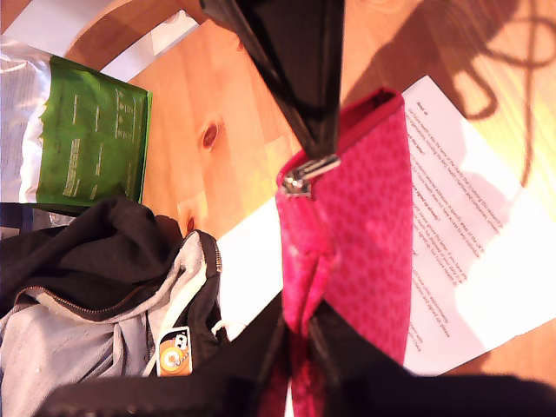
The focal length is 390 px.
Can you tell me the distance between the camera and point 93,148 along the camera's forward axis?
1.520 ft

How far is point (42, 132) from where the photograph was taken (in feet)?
1.373

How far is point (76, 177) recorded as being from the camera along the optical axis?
0.445 meters

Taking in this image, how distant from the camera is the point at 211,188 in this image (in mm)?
457

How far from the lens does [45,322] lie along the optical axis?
1.293ft

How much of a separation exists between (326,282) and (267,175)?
32.1 centimetres

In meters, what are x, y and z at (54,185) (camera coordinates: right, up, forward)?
(-0.247, 0.030, 0.426)

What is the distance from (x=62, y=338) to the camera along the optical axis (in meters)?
0.389

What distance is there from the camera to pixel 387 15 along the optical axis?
0.371 meters

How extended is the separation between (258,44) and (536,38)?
0.282 metres

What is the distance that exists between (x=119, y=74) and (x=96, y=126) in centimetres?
22.2

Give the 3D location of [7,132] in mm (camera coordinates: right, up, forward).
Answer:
(-288, 84, 410)

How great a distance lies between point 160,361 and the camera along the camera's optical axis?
417 millimetres

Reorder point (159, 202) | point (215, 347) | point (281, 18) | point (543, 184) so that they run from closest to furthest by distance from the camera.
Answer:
point (281, 18)
point (543, 184)
point (215, 347)
point (159, 202)

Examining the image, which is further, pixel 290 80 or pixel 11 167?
pixel 11 167

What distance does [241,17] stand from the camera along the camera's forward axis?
117 millimetres

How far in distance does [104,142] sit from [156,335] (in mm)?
236

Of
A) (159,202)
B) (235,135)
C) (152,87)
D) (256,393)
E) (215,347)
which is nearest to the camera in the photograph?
(256,393)

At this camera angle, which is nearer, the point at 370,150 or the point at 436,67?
the point at 370,150

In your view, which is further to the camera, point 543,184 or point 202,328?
point 202,328

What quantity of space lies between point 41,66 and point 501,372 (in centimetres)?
51.9

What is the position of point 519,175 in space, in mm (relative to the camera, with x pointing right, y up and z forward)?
(174, 28, 293)

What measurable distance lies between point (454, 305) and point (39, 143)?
430 mm
